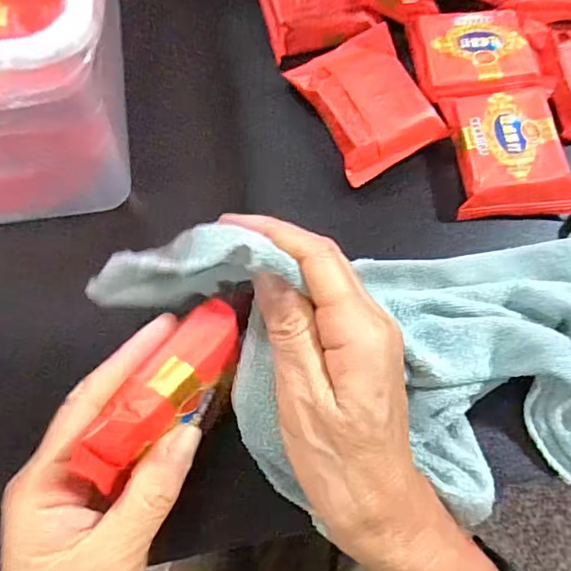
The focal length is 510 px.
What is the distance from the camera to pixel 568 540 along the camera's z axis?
93.1 cm

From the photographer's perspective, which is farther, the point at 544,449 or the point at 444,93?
the point at 444,93

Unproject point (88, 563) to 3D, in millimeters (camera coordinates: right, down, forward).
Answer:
(-72, 102, 185)

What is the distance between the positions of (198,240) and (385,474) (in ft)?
0.390

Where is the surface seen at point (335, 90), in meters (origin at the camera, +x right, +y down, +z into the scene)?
(0.031, -0.119, 0.309)

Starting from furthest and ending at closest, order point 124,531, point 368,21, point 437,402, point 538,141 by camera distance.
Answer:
point 368,21, point 538,141, point 437,402, point 124,531

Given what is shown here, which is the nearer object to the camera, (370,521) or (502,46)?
(370,521)

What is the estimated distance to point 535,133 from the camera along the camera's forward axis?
29.8 centimetres

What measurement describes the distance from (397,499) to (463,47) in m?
0.273

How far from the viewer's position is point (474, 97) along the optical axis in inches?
12.06

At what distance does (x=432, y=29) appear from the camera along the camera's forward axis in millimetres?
326

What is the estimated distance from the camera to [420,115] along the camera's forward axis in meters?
0.305

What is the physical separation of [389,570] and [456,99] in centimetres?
25.8

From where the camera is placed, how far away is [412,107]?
1.003ft

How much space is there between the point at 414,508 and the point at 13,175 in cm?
24.8

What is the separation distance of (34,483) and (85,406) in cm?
3.3

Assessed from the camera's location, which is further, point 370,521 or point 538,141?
point 538,141

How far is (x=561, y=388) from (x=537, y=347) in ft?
0.073

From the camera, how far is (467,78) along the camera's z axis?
0.312m

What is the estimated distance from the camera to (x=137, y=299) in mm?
237

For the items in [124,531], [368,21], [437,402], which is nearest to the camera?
[124,531]

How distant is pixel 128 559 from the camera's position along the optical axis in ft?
0.620

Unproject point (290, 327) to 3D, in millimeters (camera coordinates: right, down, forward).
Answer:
(2, 17, 205)
